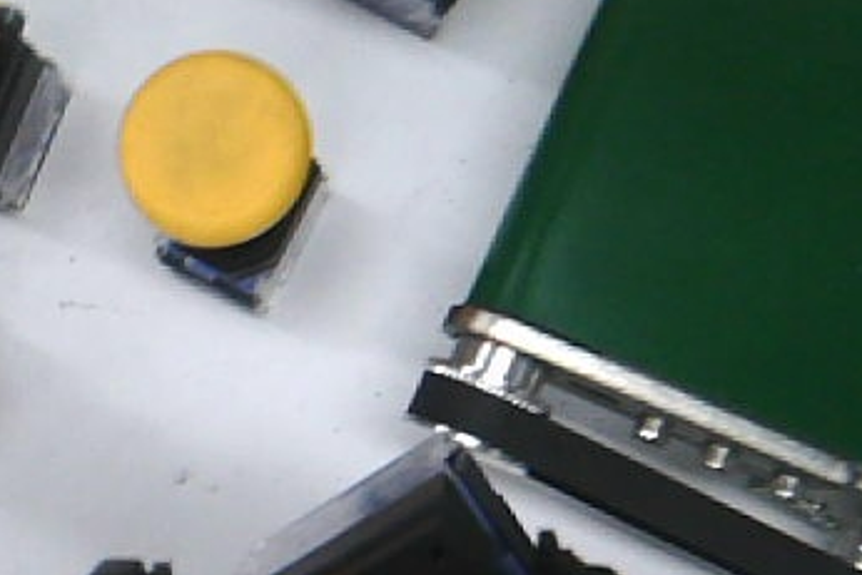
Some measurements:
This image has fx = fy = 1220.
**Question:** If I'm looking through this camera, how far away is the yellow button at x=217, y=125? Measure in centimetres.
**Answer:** 24.0cm.

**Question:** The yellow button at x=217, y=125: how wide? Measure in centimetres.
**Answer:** 3.8cm.

